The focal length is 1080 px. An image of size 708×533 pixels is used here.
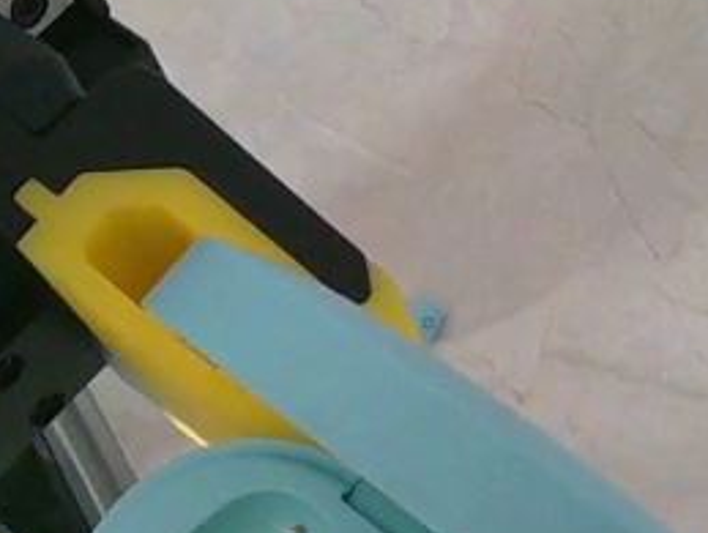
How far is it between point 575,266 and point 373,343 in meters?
0.32

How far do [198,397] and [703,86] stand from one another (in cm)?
30.4

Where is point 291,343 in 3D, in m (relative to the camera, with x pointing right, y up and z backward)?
(-0.004, -0.006, -0.076)

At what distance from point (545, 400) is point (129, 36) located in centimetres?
24.8

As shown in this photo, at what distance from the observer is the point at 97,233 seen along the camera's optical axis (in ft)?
0.39

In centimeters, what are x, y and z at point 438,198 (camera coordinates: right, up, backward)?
(3.3, 2.6, -42.2)

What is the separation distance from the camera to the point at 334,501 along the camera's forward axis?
0.11 meters

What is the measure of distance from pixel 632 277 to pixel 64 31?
257mm

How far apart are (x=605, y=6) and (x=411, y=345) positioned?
14.16 inches

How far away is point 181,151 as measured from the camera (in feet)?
0.40

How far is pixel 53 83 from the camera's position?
12.3 centimetres

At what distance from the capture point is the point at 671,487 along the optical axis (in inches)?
13.17

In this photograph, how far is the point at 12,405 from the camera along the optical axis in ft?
0.54

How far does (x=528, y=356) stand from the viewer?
37.8 cm

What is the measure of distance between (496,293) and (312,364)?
1.061ft

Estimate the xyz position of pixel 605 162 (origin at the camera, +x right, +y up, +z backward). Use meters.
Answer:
(0.090, 0.037, -0.387)

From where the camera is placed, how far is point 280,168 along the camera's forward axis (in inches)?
18.69

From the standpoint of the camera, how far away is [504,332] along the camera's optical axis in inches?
15.23
